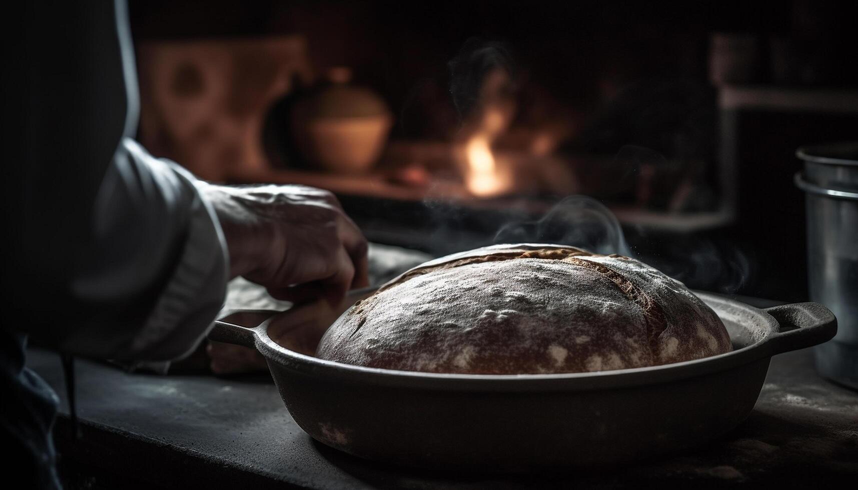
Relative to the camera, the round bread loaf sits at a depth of 74.0 cm.
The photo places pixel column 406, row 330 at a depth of 75.3 cm.
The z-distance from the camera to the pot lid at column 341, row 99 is 241.3 cm.
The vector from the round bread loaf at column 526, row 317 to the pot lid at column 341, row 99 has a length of 171.8 cm.
